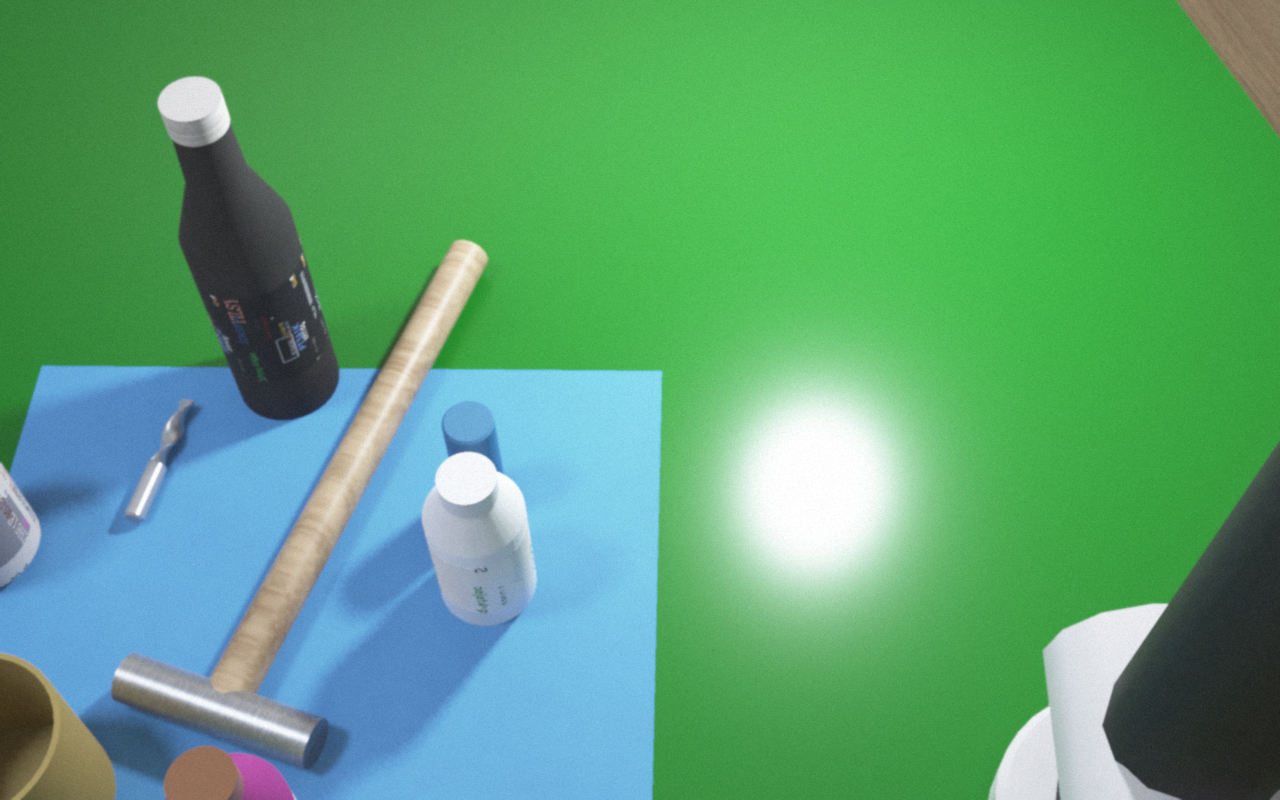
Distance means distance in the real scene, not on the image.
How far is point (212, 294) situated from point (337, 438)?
0.412 ft

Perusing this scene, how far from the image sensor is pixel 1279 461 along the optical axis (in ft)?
1.62

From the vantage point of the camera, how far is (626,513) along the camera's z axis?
87.2 cm

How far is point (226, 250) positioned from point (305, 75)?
32.3 cm

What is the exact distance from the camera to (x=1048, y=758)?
74.9 centimetres

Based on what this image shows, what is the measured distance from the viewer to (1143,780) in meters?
0.63

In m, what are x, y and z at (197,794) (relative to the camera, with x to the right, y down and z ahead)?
(-0.182, 0.162, 0.638)

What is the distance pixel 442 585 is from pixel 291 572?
0.270 ft

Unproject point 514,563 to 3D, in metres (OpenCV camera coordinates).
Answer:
(-0.064, 0.084, 0.795)

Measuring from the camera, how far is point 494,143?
1037 millimetres

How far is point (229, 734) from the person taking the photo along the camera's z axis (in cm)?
78.1

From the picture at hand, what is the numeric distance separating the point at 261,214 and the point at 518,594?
0.24 metres

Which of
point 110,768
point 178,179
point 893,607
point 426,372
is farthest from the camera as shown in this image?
point 178,179

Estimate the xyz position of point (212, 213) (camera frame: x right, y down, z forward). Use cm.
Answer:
(-21.5, -9.4, 77.9)

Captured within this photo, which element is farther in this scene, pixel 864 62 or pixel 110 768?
pixel 864 62

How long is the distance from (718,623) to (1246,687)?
335 mm

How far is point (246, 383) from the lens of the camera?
888 mm

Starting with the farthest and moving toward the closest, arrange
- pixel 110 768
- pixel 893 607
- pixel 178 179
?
1. pixel 178 179
2. pixel 893 607
3. pixel 110 768

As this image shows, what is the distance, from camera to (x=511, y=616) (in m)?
0.83

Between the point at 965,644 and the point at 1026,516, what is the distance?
0.09 meters

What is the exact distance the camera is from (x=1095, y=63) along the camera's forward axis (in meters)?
1.07

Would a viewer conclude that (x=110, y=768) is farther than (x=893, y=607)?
No
